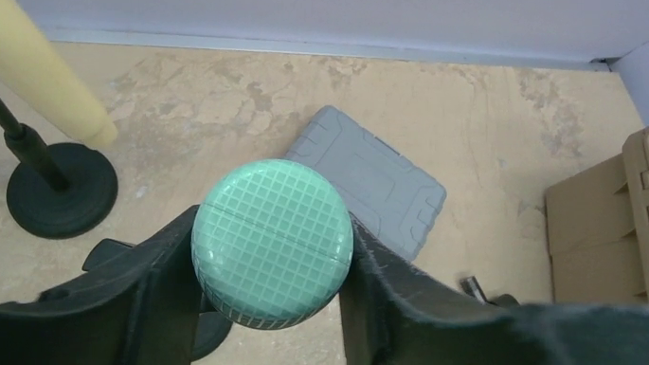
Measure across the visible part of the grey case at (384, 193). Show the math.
Actual size: about 19.4 cm
Endpoints: (301, 133), (431, 227)
Size in pixels = sqrt((431 - 301)^2 + (227 - 133)^2) = 160 px
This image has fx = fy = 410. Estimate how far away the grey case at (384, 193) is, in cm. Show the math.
Depth = focal length * actual size / size in pixels = 410 * 19.4 / 160 = 49.7 cm
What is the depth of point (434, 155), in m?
0.59
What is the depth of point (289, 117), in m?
0.56
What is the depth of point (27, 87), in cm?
21.9
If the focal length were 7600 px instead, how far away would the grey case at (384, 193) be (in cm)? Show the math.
Depth = focal length * actual size / size in pixels = 7600 * 19.4 / 160 = 921.5 cm
